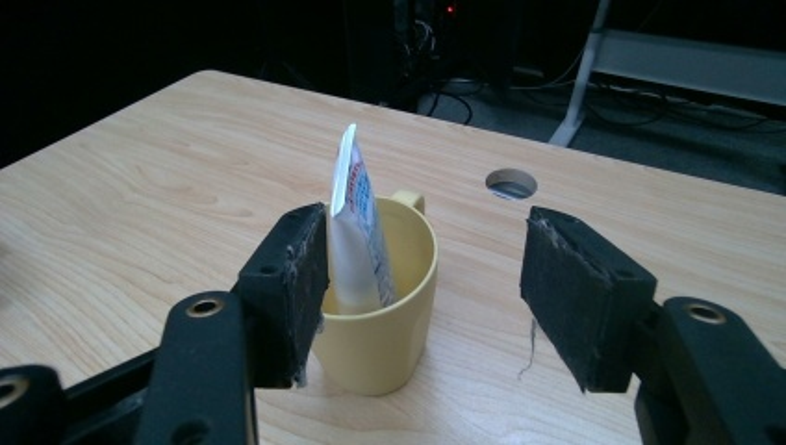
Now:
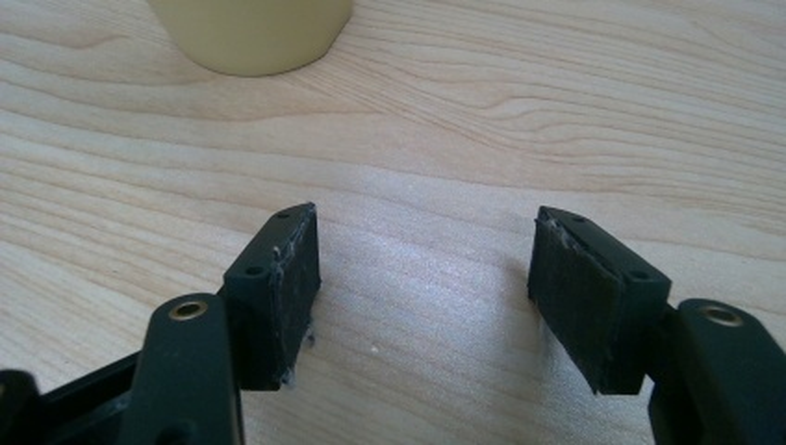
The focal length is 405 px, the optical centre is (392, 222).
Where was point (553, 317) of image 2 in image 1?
on the gripper
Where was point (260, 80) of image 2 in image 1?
[370, 398]
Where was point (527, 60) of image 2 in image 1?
[529, 396]
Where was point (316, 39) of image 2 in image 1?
[403, 380]
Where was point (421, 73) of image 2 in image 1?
[463, 402]
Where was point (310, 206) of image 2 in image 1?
on the gripper
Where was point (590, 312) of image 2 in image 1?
on the gripper
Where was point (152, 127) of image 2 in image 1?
[310, 429]
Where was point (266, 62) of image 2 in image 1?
[375, 392]
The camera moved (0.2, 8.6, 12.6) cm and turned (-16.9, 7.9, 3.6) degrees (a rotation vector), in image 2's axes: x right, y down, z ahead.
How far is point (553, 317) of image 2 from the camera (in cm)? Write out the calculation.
Same point in image 1: it moves with the camera, so can't triangulate
Depth ≈ 9.4 cm
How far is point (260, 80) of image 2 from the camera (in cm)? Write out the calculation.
Same point in image 1: (370, 398)
Lens distortion: small
Without the rotation = (370, 398) rotated by (16.9, -7.9, -3.6) degrees = (324, 273)
Disparity in y = 273 − 80 = 193 px
Pixels from centre = 273 − 222 = 51 px
Depth = (focal length × move down − pixels from centre × move ahead) / disparity = (405 × 8.6 − 51 × 12.6) / 193 = (3483 − 642.6) / 193 = 2840.4 / 193 = 14.7 cm
